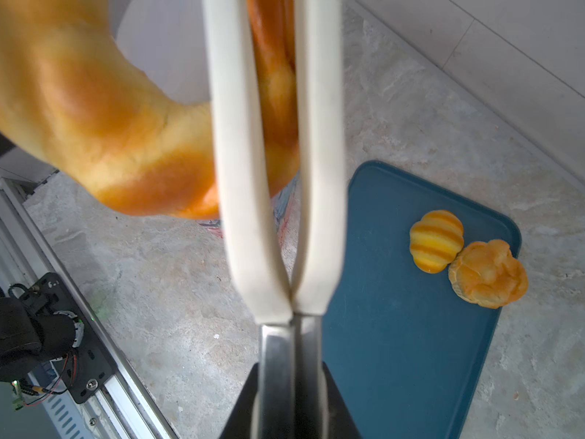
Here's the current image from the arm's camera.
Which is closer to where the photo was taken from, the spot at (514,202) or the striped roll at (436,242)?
The striped roll at (436,242)
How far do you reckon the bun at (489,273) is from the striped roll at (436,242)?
Roughly 73 mm
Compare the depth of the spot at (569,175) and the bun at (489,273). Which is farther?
The spot at (569,175)
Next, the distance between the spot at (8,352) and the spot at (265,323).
Roughly 396 mm
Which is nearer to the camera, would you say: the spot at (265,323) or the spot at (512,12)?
The spot at (265,323)
